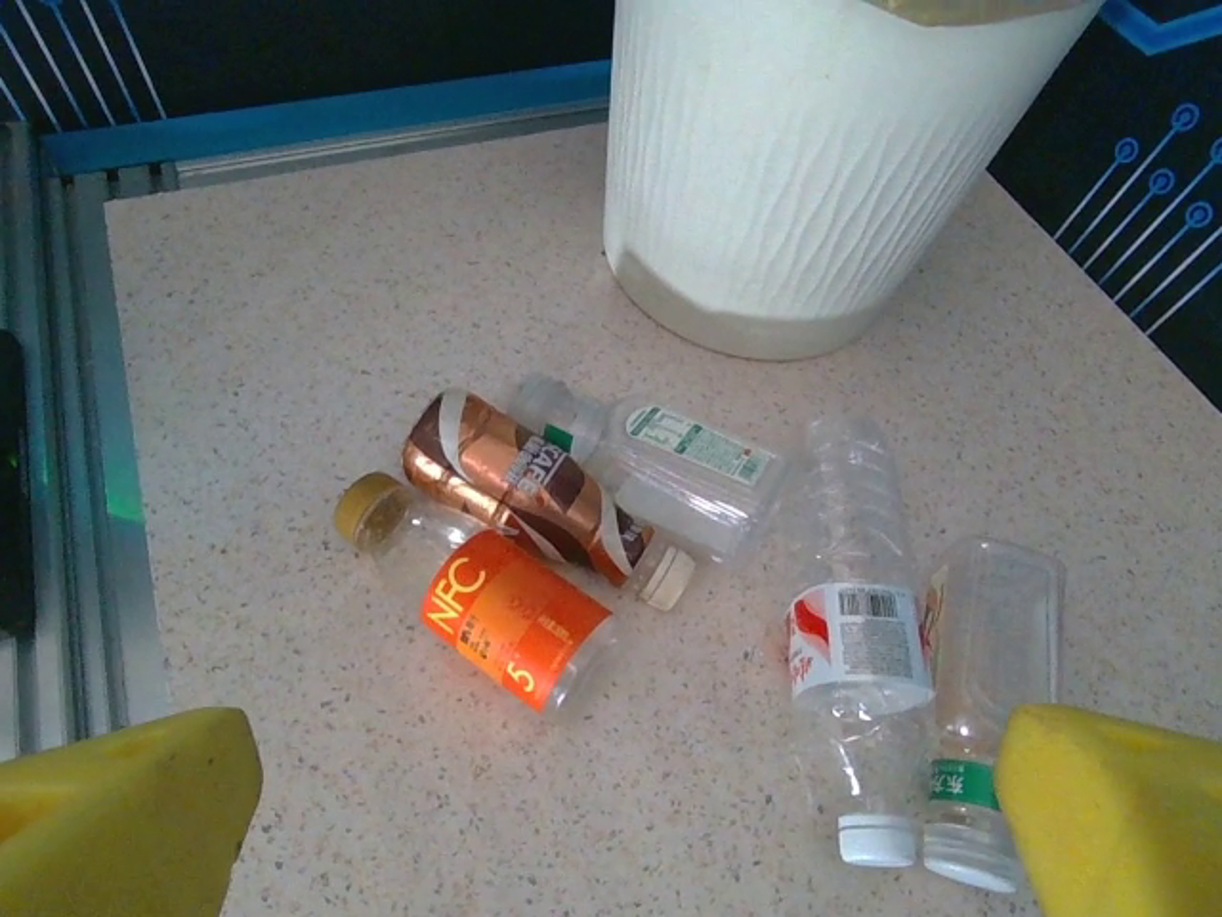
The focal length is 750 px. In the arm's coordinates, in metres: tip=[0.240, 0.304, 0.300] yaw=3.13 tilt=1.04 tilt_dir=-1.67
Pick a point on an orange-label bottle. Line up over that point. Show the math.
Orange-label bottle: pixel (493, 602)
Where the gripper would land: (534, 893)
Offset right in the picture ≈ -0.026 m
Offset up in the picture ≈ 0.114 m
Picture right, in the arm's axes = (cos(yaw), sin(yaw)) = (cos(3.13), sin(3.13)) = (-1.000, 0.012)
Picture up, in the arm's axes = (-sin(yaw), cos(yaw)) = (-0.012, -1.000)
Move = offset right · picture right + offset up · picture up = -0.026 · (-1.000, 0.012) + 0.114 · (-0.012, -1.000) = (0.025, -0.114) m
Target = tip + move = (0.240, 0.304) + (0.025, -0.114) = (0.265, 0.190) m
Length of the move = √(0.025² + (-0.114)²) = 0.117 m
Lined up already (within 0.02 m)? 0.117 ≥ 0.02, so no
